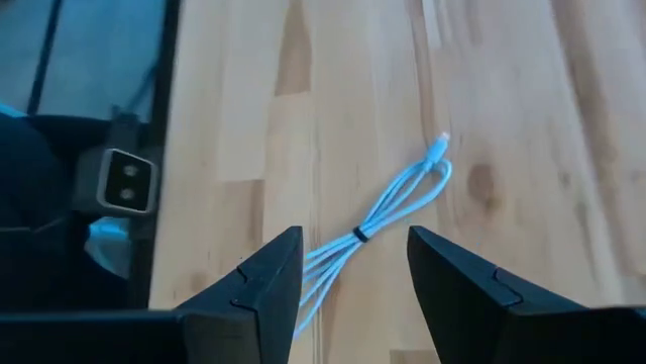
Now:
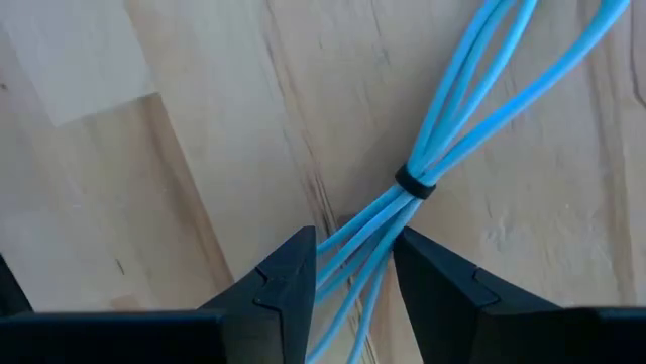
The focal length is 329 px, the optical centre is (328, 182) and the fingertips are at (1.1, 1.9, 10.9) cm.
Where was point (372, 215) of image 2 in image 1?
[336, 245]
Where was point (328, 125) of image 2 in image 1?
[329, 208]
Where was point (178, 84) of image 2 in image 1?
[273, 178]
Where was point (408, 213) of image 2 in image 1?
[355, 246]
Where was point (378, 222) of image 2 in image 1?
[337, 248]
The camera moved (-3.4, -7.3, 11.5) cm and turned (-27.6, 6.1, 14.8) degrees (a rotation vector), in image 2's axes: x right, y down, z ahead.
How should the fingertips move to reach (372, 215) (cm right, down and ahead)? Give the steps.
In image 1: (336, 245)
Lens distortion: small
Without the rotation = (336, 245) rotated by (27.6, -6.1, -14.8) degrees = (295, 85)
Parallax in y = 85 − 215 = -130 px
Pixels from centre = 85 − 182 = -97 px
Depth = (focal length × move down − pixels from centre × move ahead) ÷ parallax = (329 × (-7.3) − (-97) × 11.5) ÷ (-130) = (-2401.7 − (-1115.5)) ÷ (-130) = -1286.2 ÷ (-130) = 9.9 cm
Right of the camera = (x − centre x) × depth ÷ focal length = (372 − 328) × 9.9 ÷ 329 = 1.3 cm
Down from the camera = (y − centre y) × depth ÷ focal length = (215 − 182) × 9.9 ÷ 329 = 1.0 cm
From the fingertips = (right, down, depth) − fingertips = (1.3, 1.0, 9.9) − (1.1, 1.9, 10.9) = (0.2, -0.9, -1.0) cm
Between the fingers? maybe
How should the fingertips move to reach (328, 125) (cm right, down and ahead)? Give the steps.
In image 1: (329, 208)
Lens distortion: small
Without the rotation = (329, 208) rotated by (27.6, -6.1, -14.8) degrees = (277, 47)
Parallax in y = 47 − 125 = -78 px
Pixels from centre = 47 − 182 = -135 px
Depth = (focal length × move down − pixels from centre × move ahead) ÷ parallax = (329 × (-7.3) − (-135) × 11.5) ÷ (-78) = (-2401.7 − (-1552.5)) ÷ (-78) = -849.2 ÷ (-78) = 10.9 cm
Right of the camera = (x − centre x) × depth ÷ focal length = (328 − 328) × 10.9 ÷ 329 = 0.0 cm
Down from the camera = (y − centre y) × depth ÷ focal length = (125 − 182) × 10.9 ÷ 329 = -1.9 cm
From the fingertips = (right, down, depth) − fingertips = (0.0, -1.9, 10.9) − (1.1, 1.9, 10.9) = (-1.1, -3.8, 0.0) cm
Between the fingers? no
